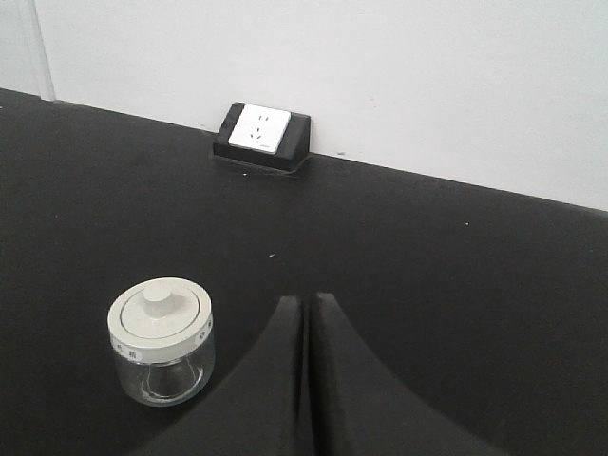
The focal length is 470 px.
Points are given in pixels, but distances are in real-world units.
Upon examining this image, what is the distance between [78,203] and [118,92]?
365 mm

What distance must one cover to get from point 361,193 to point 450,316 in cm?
27.2

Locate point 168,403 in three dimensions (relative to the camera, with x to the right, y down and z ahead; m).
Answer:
(-0.110, 0.157, 0.387)

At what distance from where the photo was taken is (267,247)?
1.957 ft

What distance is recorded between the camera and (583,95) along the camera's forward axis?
64.7 centimetres

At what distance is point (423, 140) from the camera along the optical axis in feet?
2.500

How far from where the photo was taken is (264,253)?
0.585m

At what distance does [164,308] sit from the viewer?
0.364 m

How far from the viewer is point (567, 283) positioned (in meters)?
0.564

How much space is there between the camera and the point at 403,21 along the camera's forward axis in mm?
682

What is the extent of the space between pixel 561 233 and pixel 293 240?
1.238 feet

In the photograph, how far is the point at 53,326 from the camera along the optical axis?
0.468 m

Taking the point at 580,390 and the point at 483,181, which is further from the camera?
the point at 483,181

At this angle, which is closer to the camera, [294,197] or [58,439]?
[58,439]

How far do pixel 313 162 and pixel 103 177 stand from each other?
13.37 inches

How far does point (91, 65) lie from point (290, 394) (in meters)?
1.008

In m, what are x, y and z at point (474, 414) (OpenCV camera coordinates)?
(0.149, 0.174, 0.406)

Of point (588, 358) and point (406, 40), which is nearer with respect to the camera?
point (588, 358)

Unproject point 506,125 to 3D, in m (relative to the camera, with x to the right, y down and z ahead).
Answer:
(0.307, -0.132, 0.703)

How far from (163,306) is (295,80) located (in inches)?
20.85

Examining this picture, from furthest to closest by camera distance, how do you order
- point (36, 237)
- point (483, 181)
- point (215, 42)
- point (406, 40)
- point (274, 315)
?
point (215, 42), point (483, 181), point (406, 40), point (36, 237), point (274, 315)

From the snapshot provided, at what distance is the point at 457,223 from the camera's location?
26.11 inches

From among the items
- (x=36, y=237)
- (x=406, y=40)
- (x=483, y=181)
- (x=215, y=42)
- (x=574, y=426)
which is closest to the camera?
(x=574, y=426)
